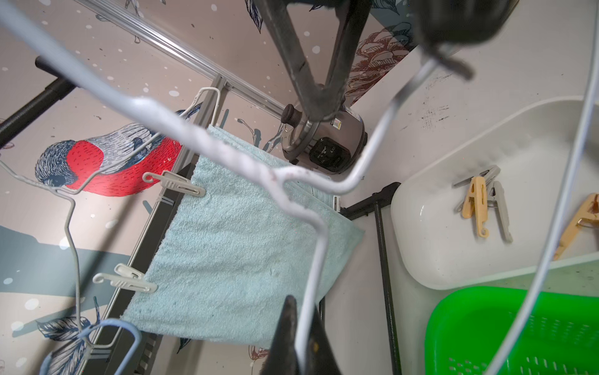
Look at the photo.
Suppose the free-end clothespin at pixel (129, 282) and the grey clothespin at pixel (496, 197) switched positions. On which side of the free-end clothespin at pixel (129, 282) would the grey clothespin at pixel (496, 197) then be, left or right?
left
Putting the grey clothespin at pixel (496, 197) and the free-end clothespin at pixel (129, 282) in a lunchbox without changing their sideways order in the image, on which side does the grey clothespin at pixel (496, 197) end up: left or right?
right
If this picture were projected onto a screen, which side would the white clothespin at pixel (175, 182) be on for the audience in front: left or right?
left
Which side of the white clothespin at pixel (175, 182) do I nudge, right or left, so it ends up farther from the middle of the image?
right
